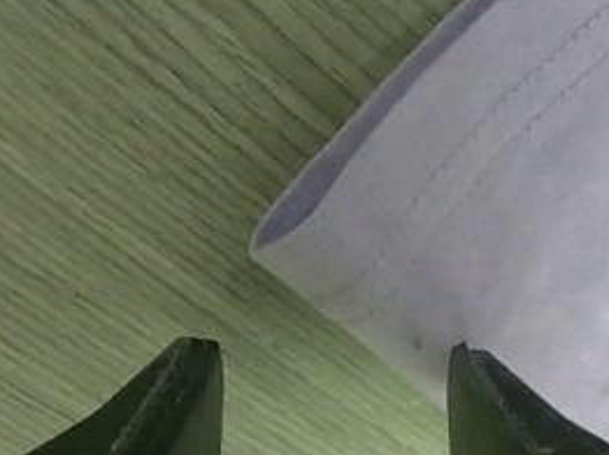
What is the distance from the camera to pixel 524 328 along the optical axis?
0.544 ft

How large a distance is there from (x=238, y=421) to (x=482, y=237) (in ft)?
0.18

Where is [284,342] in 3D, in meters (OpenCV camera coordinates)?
(-0.003, 0.021, 0.163)

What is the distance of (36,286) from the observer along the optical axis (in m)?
0.16

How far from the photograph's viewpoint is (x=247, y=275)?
15.9cm

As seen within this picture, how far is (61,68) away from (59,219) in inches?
0.98

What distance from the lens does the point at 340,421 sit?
16.9 cm

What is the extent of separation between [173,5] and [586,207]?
7.9 centimetres

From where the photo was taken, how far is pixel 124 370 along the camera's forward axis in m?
0.16

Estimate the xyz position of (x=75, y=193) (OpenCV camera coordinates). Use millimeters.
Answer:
(-37, -5, 153)

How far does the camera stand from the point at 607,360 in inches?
6.64

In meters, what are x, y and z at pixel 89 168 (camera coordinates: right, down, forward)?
(-0.035, -0.010, 0.151)

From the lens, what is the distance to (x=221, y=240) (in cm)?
15.7

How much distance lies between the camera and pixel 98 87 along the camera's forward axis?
0.15 metres

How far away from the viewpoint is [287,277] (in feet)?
0.52

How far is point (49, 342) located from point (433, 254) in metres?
0.07

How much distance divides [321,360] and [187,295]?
27mm
